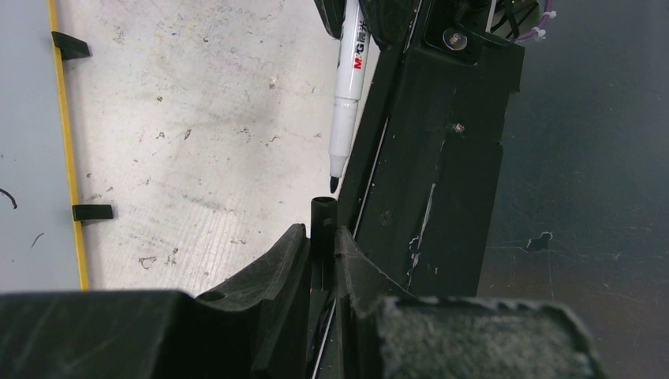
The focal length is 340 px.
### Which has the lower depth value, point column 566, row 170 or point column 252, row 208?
point column 252, row 208

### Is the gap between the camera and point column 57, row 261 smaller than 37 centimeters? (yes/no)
yes

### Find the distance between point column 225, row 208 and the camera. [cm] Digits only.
31.7

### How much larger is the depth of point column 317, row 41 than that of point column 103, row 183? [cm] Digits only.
6.2

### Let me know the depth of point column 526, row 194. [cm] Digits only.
37.2

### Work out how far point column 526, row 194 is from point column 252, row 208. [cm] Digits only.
29.3

